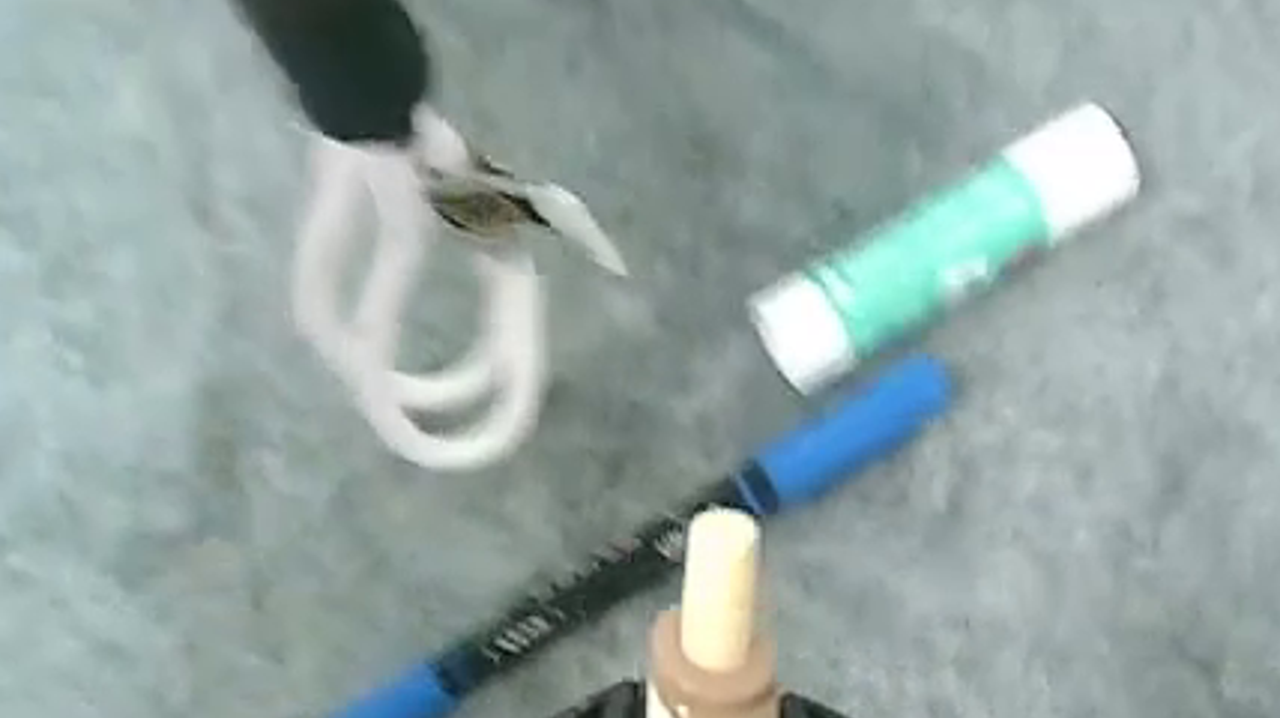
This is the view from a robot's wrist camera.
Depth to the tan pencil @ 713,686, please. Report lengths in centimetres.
Approx. 12.0 cm
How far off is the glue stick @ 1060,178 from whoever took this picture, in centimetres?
Approx. 26.9 cm
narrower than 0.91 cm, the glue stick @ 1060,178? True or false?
False
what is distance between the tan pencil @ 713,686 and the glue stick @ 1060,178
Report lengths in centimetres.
Approx. 18.0 cm
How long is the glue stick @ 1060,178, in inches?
Approx. 3.3 in
